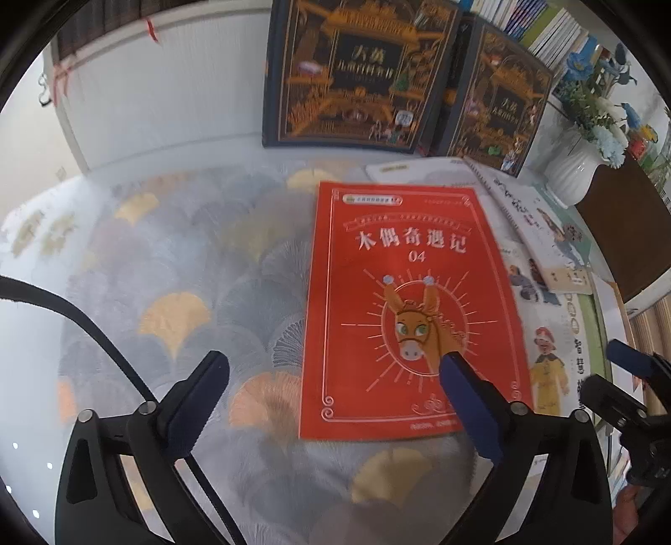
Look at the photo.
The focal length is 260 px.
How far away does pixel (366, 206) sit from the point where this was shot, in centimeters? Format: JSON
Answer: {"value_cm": 22.3}
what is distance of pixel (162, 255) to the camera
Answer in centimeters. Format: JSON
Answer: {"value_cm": 17.8}
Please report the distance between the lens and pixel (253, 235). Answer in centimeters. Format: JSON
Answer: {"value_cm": 20.3}
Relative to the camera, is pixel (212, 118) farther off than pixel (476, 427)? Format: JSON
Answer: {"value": true}
